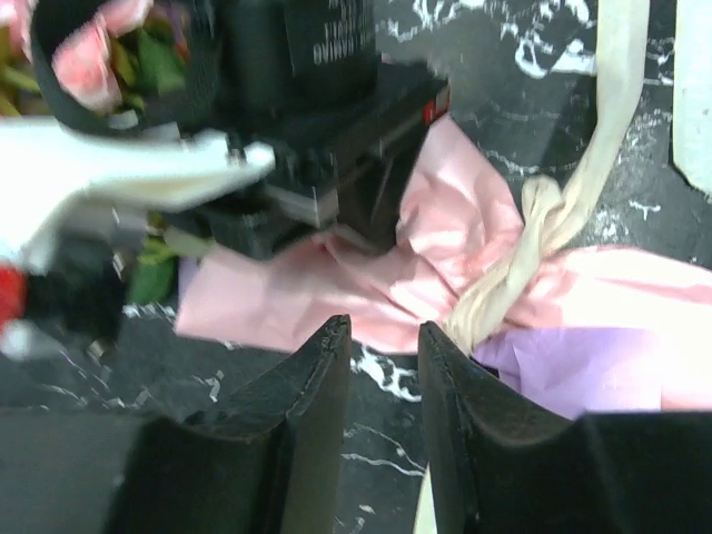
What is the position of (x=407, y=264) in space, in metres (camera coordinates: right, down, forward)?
(0.025, -0.001, 0.226)

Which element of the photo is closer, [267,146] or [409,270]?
[267,146]

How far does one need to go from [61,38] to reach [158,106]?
3.0 cm

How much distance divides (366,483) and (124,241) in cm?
19.9

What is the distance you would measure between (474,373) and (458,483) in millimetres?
25

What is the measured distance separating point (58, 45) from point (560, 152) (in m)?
0.219

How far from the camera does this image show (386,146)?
0.159 m

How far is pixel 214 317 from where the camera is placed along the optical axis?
231mm

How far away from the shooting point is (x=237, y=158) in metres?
0.129

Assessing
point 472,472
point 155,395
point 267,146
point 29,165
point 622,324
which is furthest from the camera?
point 155,395

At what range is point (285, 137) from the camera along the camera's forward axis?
0.435 feet

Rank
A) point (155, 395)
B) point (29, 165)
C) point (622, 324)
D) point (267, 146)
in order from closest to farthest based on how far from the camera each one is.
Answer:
point (29, 165)
point (267, 146)
point (622, 324)
point (155, 395)

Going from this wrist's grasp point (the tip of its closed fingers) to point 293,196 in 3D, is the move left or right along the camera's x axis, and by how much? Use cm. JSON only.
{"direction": "left", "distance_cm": 2.5}

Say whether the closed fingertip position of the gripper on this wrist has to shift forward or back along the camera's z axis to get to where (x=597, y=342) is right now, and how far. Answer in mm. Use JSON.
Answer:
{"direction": "forward", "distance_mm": 24}

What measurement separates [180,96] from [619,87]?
210 mm

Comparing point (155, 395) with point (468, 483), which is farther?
point (155, 395)

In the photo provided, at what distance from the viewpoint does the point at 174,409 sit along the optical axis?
28.6 cm

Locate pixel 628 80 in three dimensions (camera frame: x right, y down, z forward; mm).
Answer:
(132, -91, 224)

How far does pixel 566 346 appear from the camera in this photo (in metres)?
0.180

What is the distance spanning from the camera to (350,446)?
265 mm

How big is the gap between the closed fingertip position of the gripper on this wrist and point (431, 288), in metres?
0.071

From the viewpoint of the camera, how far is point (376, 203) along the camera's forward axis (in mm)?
208

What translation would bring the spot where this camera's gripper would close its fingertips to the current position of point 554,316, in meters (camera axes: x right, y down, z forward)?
(0.073, 0.001, 0.041)

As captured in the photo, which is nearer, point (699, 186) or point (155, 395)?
point (699, 186)

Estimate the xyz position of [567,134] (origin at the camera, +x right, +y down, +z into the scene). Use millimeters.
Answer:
(112, -70, 246)

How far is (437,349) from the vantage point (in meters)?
0.114

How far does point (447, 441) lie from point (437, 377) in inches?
0.72
